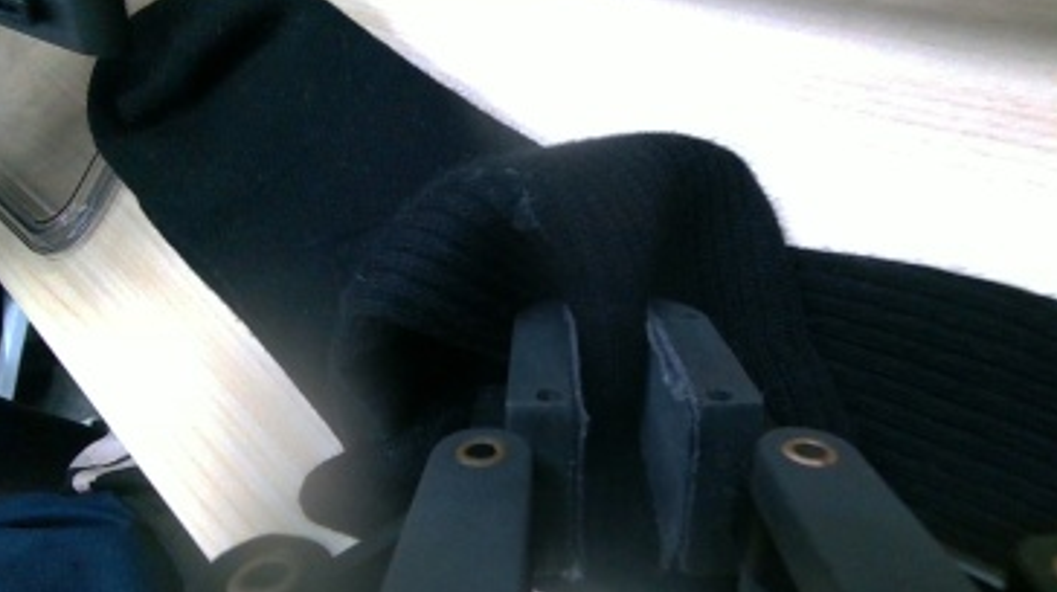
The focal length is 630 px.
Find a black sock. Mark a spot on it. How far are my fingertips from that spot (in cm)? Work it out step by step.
Where the fingertips would meet: at (600, 348), depth ~ 11.2 cm
Black sock: at (271, 126), depth ~ 18.2 cm
Forward = object depth - fingertip depth = 18.2 - 11.2 = 7.0 cm
Right of the fingertips ~ -8.9 cm
Down from the fingertips ~ -6.0 cm
Straight-line distance = sqrt(forward**2 + right**2 + down**2) = sqrt(7.0**2 + (-8.9)**2 + (-6.0)**2) = 12.8 cm
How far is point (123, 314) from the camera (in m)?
0.211
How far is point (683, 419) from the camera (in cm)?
7.4
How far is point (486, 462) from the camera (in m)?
0.067
